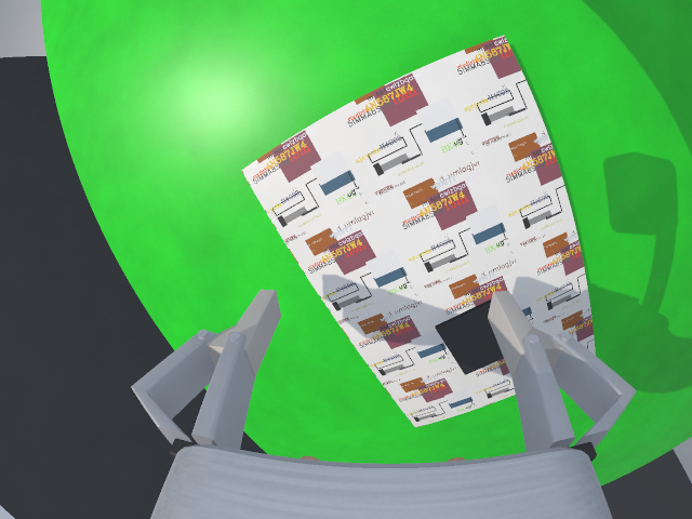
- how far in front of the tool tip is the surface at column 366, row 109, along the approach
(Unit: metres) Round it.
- ~0.04 meters
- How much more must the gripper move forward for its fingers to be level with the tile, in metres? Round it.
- ~0.02 meters
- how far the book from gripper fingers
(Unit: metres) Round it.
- ~0.05 meters
